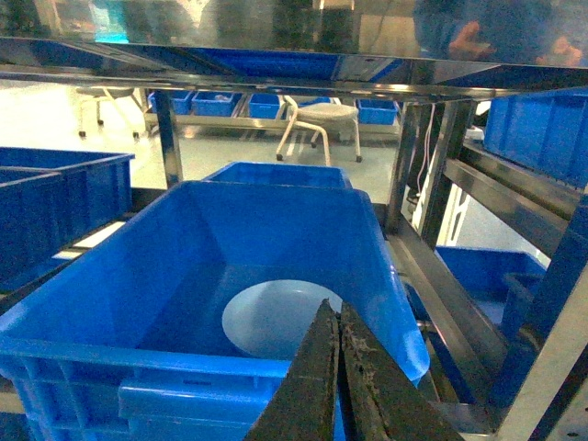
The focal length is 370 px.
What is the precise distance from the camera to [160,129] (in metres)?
1.023

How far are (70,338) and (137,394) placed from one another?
138mm

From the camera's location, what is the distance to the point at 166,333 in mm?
526

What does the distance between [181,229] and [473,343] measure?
51.4cm

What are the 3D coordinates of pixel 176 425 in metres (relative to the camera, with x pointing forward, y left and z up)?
(0.278, 0.093, -0.151)

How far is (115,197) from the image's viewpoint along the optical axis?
3.456ft

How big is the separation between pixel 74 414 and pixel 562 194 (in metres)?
0.706

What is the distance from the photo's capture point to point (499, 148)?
100.0cm

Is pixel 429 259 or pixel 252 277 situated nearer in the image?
pixel 252 277

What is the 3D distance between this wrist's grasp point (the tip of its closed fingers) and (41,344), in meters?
0.261

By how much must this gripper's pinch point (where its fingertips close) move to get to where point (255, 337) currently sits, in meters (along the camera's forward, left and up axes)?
(0.431, 0.072, -0.136)

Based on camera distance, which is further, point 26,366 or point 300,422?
point 26,366

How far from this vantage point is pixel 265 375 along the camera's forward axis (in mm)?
250

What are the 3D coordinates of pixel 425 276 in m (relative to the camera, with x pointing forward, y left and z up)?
(0.826, -0.283, -0.109)

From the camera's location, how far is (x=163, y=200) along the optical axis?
1.869 ft

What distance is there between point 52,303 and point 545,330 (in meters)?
0.467

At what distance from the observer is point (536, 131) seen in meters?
0.842

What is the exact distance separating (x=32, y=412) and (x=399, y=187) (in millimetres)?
957

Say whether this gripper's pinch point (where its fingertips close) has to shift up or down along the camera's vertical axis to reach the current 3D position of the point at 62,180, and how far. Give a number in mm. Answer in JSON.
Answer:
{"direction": "up", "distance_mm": 124}

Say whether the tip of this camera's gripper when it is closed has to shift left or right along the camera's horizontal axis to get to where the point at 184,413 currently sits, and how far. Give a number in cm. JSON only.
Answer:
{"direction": "left", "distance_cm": 9.2}

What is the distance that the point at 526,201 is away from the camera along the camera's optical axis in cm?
66.5

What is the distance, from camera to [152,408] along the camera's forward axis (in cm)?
26.4

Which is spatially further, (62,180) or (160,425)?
(62,180)

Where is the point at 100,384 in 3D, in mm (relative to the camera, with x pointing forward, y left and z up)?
(267, 145, -114)

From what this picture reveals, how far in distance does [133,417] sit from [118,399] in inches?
0.82

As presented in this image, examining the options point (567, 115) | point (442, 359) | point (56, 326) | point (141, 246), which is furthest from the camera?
point (567, 115)

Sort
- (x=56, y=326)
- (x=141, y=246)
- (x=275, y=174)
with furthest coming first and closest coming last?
1. (x=275, y=174)
2. (x=141, y=246)
3. (x=56, y=326)
